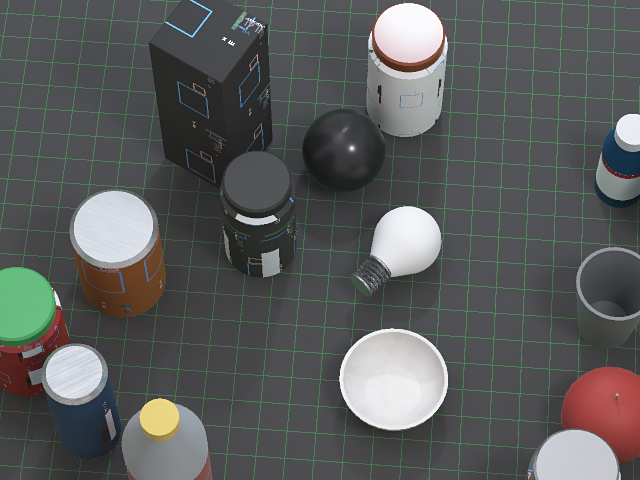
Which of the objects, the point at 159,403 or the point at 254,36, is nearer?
the point at 159,403

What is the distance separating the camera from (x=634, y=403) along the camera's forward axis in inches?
71.04

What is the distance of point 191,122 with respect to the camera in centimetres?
188.4

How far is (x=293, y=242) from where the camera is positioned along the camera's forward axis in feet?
6.26

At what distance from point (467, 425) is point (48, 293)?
37.4 centimetres

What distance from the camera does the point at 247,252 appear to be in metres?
1.89

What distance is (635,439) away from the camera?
1.80 m

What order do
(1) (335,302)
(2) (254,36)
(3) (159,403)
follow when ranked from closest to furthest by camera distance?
(3) (159,403) < (2) (254,36) < (1) (335,302)

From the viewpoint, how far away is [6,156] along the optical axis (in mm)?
1986

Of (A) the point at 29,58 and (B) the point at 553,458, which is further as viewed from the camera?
(A) the point at 29,58

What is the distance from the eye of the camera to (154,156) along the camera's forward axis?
1.99m

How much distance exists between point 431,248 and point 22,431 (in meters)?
0.38

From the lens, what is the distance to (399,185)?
6.472ft

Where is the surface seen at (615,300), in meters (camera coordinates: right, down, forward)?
(0.257, 0.053, 1.914)

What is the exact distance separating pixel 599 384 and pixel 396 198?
272 millimetres

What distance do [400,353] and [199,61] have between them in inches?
12.21

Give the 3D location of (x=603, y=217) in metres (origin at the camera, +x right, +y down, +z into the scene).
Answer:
(0.252, -0.020, 1.959)
